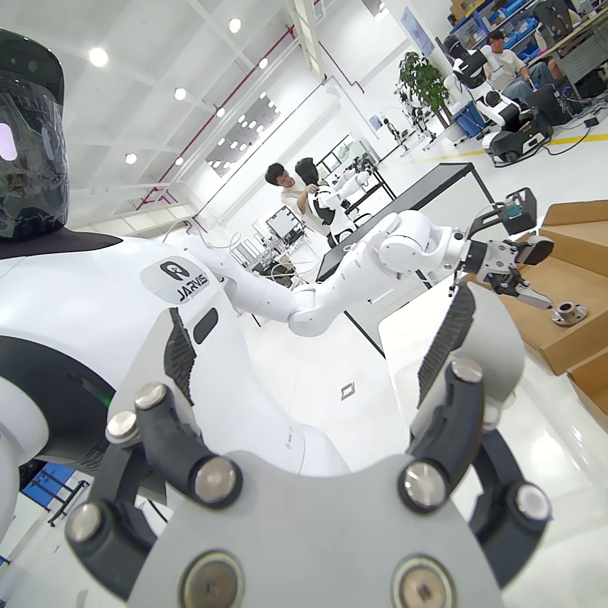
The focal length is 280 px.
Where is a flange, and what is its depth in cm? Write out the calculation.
Location: (567, 314)
Endpoints: (552, 319), (586, 308)
Span in pixels = √((586 - 552)² + (319 - 308)²) = 36 px
Physical span ≈ 5.9 cm
Distance from the camera = focal length · physical span / span in pixels = 280 · 5.9 / 36 = 45.9 cm
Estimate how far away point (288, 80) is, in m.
5.243
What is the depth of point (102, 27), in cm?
272.7
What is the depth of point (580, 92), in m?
2.874
